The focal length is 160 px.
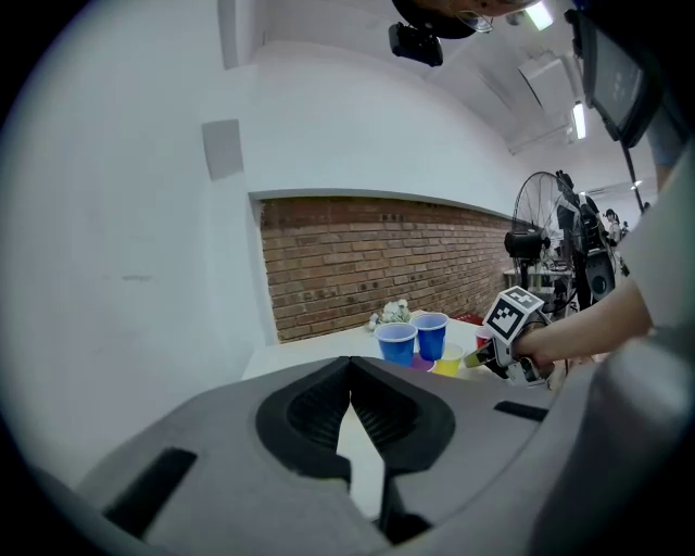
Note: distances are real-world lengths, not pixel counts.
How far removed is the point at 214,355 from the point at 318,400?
1.887 feet

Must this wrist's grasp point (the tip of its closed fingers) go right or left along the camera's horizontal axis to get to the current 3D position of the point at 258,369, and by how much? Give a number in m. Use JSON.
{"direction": "left", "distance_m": 0.279}

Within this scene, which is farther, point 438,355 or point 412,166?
point 412,166

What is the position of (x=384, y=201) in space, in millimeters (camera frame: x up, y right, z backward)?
(499, 239, -1001)

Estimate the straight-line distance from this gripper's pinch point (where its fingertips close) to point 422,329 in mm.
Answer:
201

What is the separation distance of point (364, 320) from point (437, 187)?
1.014m

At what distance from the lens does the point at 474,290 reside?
1334 millimetres

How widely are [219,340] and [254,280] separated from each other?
0.265 m

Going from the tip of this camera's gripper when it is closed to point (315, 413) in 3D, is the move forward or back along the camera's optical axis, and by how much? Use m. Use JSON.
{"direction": "back", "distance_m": 0.042}

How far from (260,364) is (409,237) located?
1.087m

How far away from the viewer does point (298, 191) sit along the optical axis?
2.340ft

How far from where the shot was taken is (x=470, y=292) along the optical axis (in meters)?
1.314

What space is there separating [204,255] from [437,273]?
53.70 inches

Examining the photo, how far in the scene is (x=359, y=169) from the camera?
0.767 m

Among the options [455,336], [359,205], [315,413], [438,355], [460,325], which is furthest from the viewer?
[359,205]

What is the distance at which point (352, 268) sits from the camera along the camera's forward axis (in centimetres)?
92.6

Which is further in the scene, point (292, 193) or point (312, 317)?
point (312, 317)

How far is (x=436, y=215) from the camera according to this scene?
115.8cm

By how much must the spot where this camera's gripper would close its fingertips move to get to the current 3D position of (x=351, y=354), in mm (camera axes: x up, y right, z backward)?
(-189, 1, -378)

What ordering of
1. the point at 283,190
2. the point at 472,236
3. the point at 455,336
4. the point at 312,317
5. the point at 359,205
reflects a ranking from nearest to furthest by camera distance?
the point at 455,336, the point at 283,190, the point at 312,317, the point at 359,205, the point at 472,236

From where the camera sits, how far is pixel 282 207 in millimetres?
796

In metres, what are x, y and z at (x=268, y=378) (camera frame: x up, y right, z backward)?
(-0.054, -0.042, -0.074)

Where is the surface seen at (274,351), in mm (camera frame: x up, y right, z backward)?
(-273, -274, -546)

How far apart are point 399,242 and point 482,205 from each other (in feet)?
3.290

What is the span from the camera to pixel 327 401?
3.06 inches

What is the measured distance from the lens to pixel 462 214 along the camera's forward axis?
1279 mm

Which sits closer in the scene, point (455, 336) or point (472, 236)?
point (455, 336)
